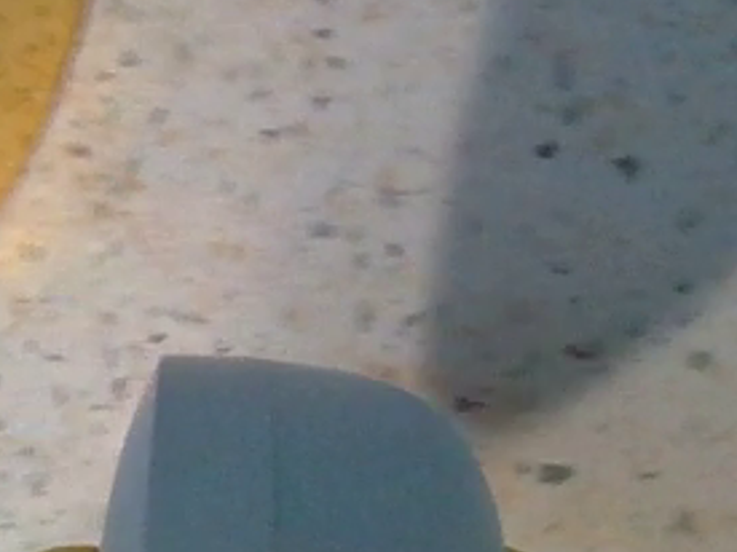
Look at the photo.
- Which one is closer up, the spot at pixel (x=649, y=210) or the spot at pixel (x=154, y=20)?
- Checking the spot at pixel (x=649, y=210) against the spot at pixel (x=154, y=20), the one with less depth is the spot at pixel (x=649, y=210).
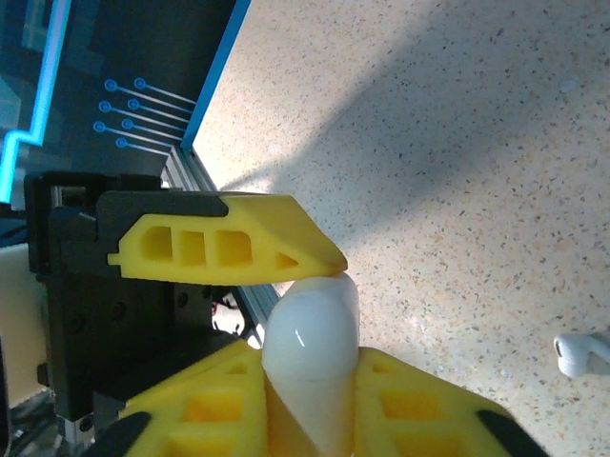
- Which one is closer up, the spot at pixel (x=441, y=318) or the spot at pixel (x=566, y=254)?
- Checking the spot at pixel (x=441, y=318) against the spot at pixel (x=566, y=254), the one with less depth is the spot at pixel (x=566, y=254).
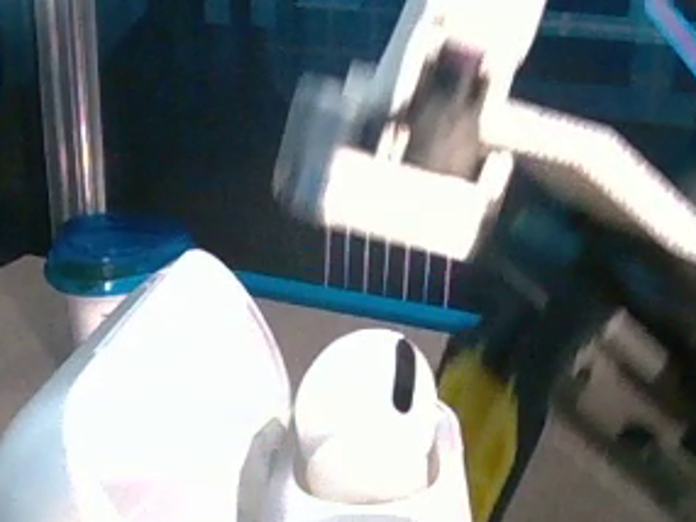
- Which one is closer up, the spot at pixel (x=330, y=498) or the spot at pixel (x=467, y=432)?
- Checking the spot at pixel (x=330, y=498) against the spot at pixel (x=467, y=432), the one with less depth is the spot at pixel (x=330, y=498).
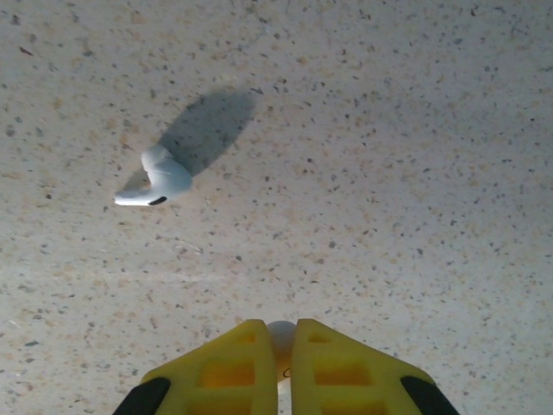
- Which one is closer up, the spot at pixel (x=11, y=195) or the spot at pixel (x=149, y=314)?
- Checking the spot at pixel (x=11, y=195) against the spot at pixel (x=149, y=314), the one with less depth is the spot at pixel (x=11, y=195).
